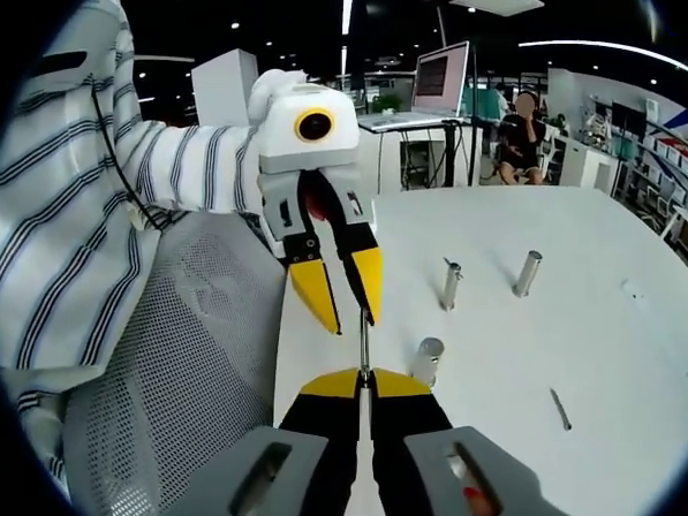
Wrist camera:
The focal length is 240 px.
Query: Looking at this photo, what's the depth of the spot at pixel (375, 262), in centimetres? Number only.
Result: 15.6
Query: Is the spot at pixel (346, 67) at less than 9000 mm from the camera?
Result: Yes
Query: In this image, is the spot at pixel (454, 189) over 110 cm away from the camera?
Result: No
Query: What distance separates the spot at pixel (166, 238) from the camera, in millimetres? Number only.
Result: 225
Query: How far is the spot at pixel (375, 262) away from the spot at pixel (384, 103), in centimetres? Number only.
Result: 394.7
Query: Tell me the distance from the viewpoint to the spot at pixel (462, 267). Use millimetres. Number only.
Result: 328
